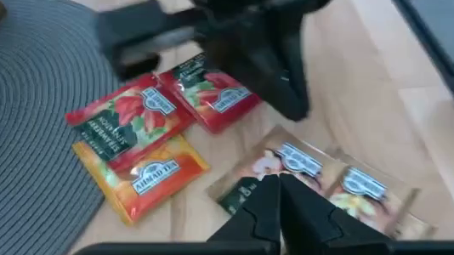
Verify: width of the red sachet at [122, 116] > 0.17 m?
No.

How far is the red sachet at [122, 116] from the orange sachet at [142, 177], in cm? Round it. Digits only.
5

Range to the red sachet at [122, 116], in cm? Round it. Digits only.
21

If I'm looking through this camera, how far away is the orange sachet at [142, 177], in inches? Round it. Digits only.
7

